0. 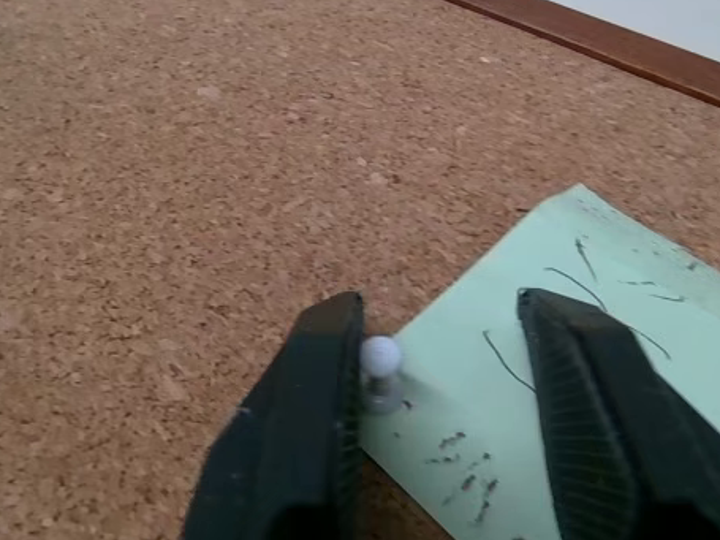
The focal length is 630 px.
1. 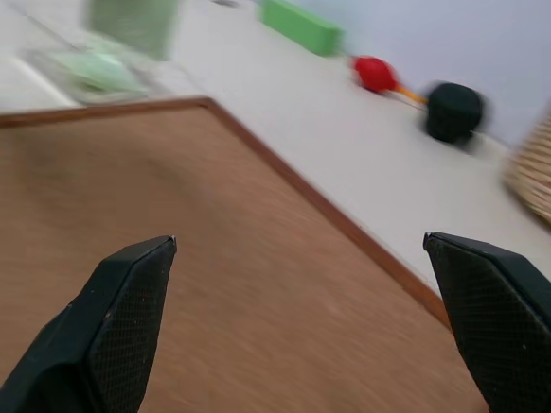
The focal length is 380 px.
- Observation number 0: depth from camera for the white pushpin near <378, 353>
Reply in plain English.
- Judging by eye, the white pushpin near <378, 353> is 9.0 centimeters from the camera.
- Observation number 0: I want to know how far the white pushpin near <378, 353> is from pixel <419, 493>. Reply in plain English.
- From the white pushpin near <378, 353> to pixel <419, 493> it is 2.1 centimeters.
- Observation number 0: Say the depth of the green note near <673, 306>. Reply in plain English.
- The z-distance from the camera to the green note near <673, 306> is 10.8 centimeters.
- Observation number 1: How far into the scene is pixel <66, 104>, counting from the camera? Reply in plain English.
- Along the camera's viewing axis, pixel <66, 104> is 34.4 centimeters out.
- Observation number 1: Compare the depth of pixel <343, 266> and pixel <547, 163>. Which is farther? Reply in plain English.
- Checking pixel <343, 266> against pixel <547, 163>, the farther from the camera turns out to be pixel <547, 163>.
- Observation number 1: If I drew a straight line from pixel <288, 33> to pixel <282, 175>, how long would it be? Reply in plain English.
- Between pixel <288, 33> and pixel <282, 175>, the distance is 50.4 centimeters.
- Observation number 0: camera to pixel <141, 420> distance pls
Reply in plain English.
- The depth of pixel <141, 420> is 9.7 centimeters.
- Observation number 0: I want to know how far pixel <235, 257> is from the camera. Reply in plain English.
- Pixel <235, 257> lies at roughly 11.9 centimeters from the camera.
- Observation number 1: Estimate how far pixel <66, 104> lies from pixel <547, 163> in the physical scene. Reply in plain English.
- The estimated distance from pixel <66, 104> to pixel <547, 163> is 50.9 centimeters.
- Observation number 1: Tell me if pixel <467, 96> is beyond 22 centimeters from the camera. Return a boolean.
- True
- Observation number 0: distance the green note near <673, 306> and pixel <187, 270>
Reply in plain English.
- The segment joining the green note near <673, 306> and pixel <187, 270> has a length of 8.9 centimeters.
